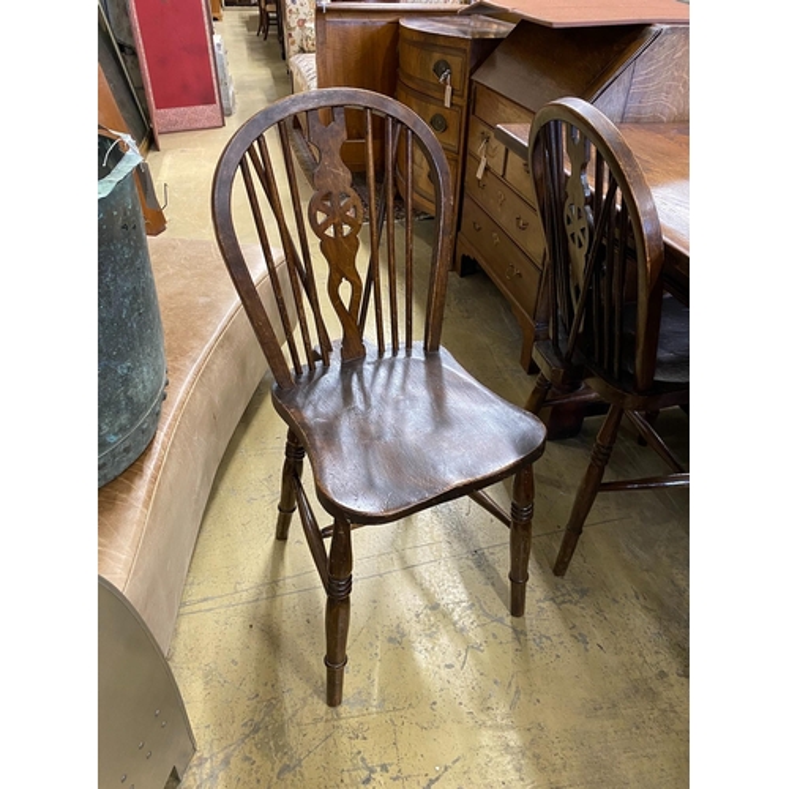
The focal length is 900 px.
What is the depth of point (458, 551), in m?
1.803
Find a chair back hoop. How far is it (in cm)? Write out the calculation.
Pixel: (335, 228)
Endpoints: (322, 89), (344, 360)
Span in pixels = √((344 − 322)² + (360 − 89)²) = 272 px
Physical span ≈ 46.7 cm
Depth = focal length × physical span ÷ span in pixels = 900 × 46.7 ÷ 272 = 154.5 cm
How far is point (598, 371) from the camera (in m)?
1.549
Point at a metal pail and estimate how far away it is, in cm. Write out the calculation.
Pixel: (123, 317)
Endpoints: (120, 144), (127, 466)
Span in pixels = √((127 − 120)² + (466 − 144)²) = 322 px
Physical span ≈ 46.6 cm
Depth = focal length × physical span ÷ span in pixels = 900 × 46.6 ÷ 322 = 130.2 cm
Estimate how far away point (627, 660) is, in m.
1.613
